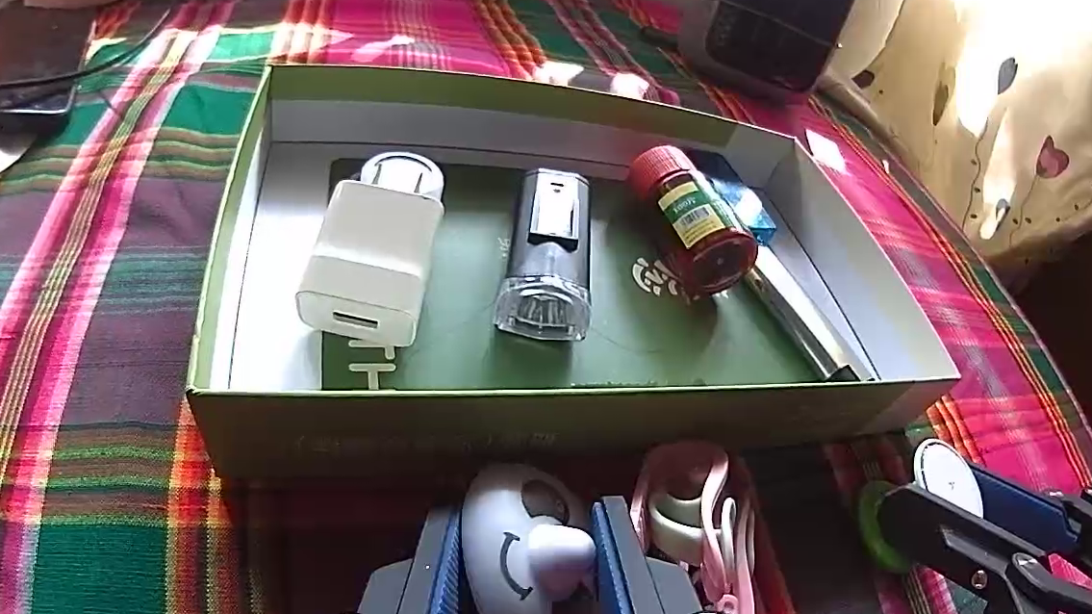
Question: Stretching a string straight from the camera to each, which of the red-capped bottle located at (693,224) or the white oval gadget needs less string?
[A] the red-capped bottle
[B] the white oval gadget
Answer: [B]

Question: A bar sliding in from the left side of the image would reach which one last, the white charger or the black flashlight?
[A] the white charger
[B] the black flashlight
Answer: [B]

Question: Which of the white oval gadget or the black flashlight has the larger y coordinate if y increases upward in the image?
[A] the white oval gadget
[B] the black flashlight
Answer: [B]

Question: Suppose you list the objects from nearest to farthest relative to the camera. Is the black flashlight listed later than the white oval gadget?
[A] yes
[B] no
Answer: [A]

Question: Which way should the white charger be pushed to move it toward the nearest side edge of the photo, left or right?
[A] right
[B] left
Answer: [B]

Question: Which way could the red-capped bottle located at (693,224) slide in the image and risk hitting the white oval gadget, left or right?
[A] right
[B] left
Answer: [B]

